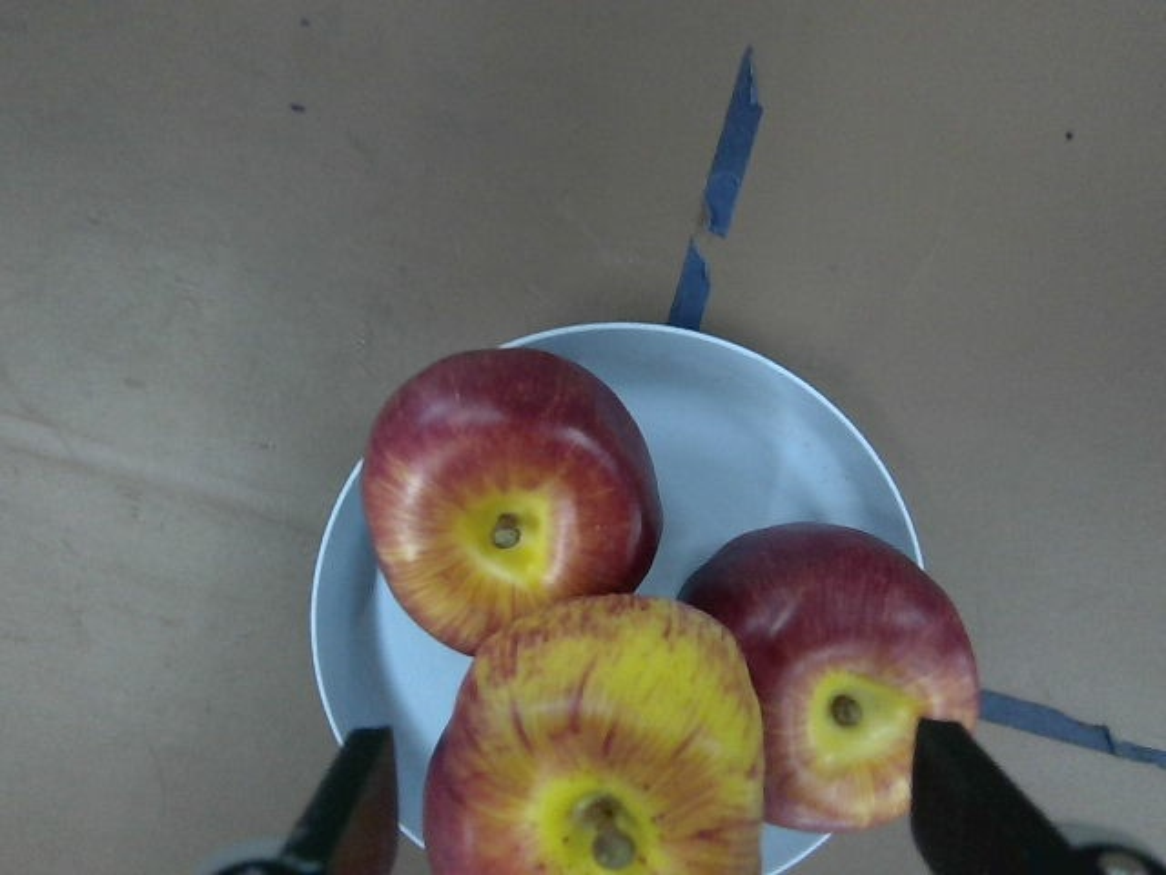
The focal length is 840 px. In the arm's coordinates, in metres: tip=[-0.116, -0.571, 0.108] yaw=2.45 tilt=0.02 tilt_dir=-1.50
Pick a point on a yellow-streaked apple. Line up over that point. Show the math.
Yellow-streaked apple: pixel (596, 751)
Spot straight below the gripper: (651, 748)
Gap right in the image ~ -0.010 m
Gap up in the image ~ 0.006 m
Image right, in the arm's axes = (cos(yaw), sin(yaw)) = (cos(2.45), sin(2.45)) = (-0.770, 0.638)
Image up, in the arm's axes = (-sin(yaw), cos(yaw)) = (-0.638, -0.770)
Move = gap right * image right + gap up * image up = -0.010 * (-0.770, 0.638) + 0.006 * (-0.638, -0.770) = (0.004, -0.011) m
New position = tip + move = (-0.116, -0.571) + (0.004, -0.011) = (-0.112, -0.582) m
Length of the move = sqrt(0.004**2 + (-0.011)**2) = 0.012 m
Lined up to begin with (within 0.02 m)? 0.012 < 0.02, so yes
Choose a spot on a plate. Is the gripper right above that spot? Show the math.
Plate: pixel (751, 447)
Spot straight below the gripper: (651, 748)
Gap right in the image ~ 0.036 m
Gap up in the image ~ 0.048 m
Image right, in the arm's axes = (cos(yaw), sin(yaw)) = (cos(2.45), sin(2.45)) = (-0.770, 0.638)
Image up, in the arm's axes = (-sin(yaw), cos(yaw)) = (-0.638, -0.770)
Move = gap right * image right + gap up * image up = 0.036 * (-0.770, 0.638) + 0.048 * (-0.638, -0.770) = (-0.058, -0.014) m
New position = tip + move = (-0.116, -0.571) + (-0.058, -0.014) = (-0.174, -0.585) m
Length of the move = sqrt((-0.058)**2 + (-0.014)**2) = 0.060 m
Lined up (within 0.02 m)? 0.060 >= 0.02, so no
